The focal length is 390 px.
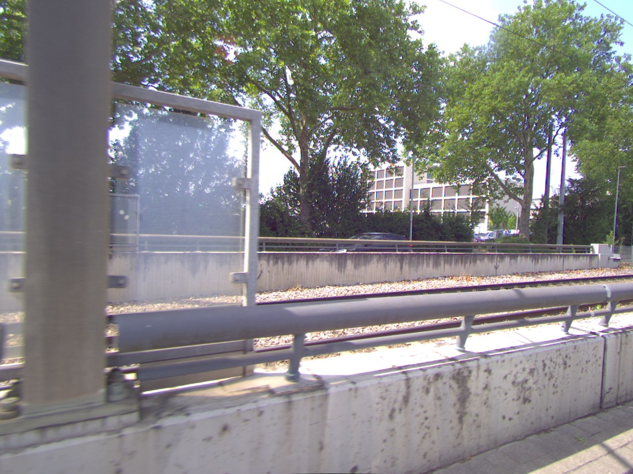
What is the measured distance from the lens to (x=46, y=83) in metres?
1.31

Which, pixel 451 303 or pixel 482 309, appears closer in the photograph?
pixel 482 309

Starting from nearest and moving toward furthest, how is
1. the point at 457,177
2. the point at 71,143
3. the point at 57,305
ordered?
the point at 71,143, the point at 57,305, the point at 457,177

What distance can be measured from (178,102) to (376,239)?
11.4m

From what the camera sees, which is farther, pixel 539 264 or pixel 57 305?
pixel 539 264

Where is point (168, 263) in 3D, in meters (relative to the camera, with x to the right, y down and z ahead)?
(-0.65, 0.11, 1.76)

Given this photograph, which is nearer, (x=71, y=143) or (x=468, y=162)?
(x=71, y=143)

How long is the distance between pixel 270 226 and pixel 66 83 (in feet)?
75.5

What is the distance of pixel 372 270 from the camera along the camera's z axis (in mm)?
12560

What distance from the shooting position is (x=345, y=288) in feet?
35.3

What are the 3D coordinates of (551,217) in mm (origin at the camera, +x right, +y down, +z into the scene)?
(21284, -1679, 34129)

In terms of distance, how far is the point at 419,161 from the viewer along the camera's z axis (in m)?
35.7

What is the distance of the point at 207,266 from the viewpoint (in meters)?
1.87

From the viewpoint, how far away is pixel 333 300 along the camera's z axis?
31.1 feet

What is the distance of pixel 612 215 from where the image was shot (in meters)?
43.0

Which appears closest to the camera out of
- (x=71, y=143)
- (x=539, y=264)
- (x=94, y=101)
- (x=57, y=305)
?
(x=71, y=143)

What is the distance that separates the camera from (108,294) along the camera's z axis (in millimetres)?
9007

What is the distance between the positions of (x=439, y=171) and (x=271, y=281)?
1051 inches

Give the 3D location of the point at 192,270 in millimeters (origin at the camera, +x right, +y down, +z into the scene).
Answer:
(-581, 154, 1863)

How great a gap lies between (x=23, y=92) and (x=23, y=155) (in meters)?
0.26

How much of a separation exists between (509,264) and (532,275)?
1.38m

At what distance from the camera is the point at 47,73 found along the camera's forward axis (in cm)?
130

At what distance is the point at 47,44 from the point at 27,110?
219mm
